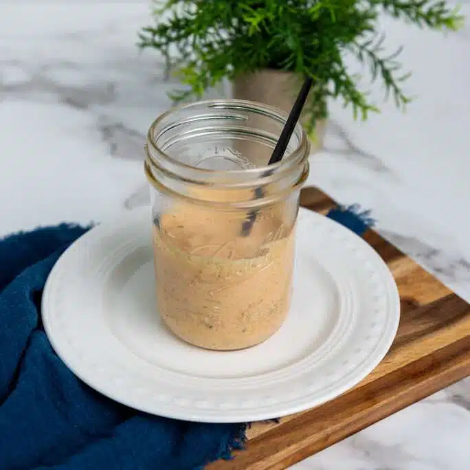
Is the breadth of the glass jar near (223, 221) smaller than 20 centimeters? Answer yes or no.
yes
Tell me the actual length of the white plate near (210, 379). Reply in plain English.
The actual length of the white plate near (210, 379) is close to 19.4 centimeters.
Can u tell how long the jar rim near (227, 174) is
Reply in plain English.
In the real world, the longest dimension of the jar rim near (227, 174) is about 8.3 centimeters.
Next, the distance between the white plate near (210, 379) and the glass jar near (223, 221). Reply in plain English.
The straight-line distance between the white plate near (210, 379) and the glass jar near (223, 221) is 8.4 centimeters.
